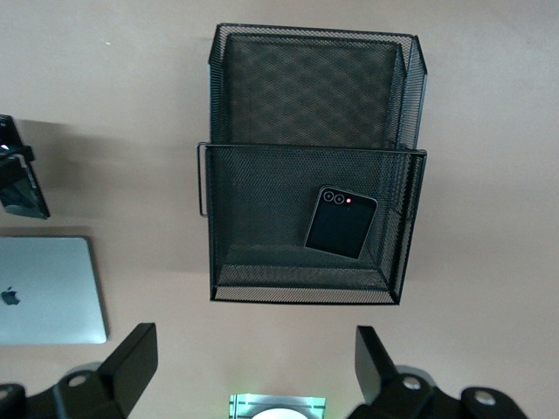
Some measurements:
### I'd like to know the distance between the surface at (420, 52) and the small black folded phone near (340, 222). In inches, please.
Approximately 8.6 in.

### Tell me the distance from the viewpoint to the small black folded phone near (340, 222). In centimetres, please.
It's about 41.1 cm away.

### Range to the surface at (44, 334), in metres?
Roughly 0.615 m.

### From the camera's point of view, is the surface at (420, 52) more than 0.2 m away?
Yes.

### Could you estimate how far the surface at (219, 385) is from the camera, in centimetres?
It's about 66.6 cm away.

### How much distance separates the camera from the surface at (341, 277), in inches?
It's about 19.1 in away.

